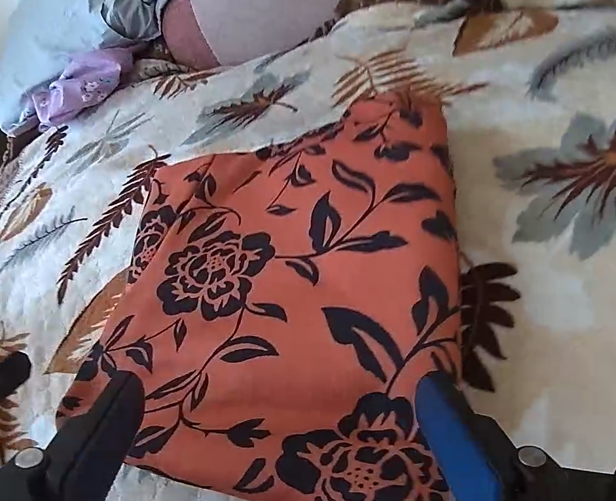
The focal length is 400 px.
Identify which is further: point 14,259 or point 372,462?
point 14,259

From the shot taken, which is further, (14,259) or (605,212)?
(14,259)

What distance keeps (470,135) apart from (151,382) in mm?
295

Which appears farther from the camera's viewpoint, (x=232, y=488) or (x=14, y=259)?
(x=14, y=259)

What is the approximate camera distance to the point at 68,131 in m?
0.637

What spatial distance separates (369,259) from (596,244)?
0.500 feet

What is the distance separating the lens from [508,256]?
0.230 m

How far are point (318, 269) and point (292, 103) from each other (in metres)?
0.271

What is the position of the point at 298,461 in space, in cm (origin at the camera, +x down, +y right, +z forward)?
(8.9, -0.3, 15.4)

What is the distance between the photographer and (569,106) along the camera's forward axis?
0.279m

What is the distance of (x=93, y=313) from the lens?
331mm

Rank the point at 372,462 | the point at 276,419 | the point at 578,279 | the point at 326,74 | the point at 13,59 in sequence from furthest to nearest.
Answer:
1. the point at 13,59
2. the point at 326,74
3. the point at 578,279
4. the point at 276,419
5. the point at 372,462

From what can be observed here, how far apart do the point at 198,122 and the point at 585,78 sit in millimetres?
449

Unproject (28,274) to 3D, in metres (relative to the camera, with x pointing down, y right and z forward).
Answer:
(0.029, -0.350, 0.417)

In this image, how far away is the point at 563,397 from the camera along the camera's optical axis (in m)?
0.165

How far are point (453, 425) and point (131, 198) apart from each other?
0.423 metres

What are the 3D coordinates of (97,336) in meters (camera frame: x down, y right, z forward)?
(0.074, -0.182, 0.309)

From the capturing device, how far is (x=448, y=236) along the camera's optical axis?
0.646 feet

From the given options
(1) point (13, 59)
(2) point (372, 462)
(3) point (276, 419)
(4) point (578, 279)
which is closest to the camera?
(2) point (372, 462)

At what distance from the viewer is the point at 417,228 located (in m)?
0.200

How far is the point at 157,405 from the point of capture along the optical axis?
0.634 ft

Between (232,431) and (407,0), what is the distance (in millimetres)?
525

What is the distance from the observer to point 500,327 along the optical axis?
0.671 feet
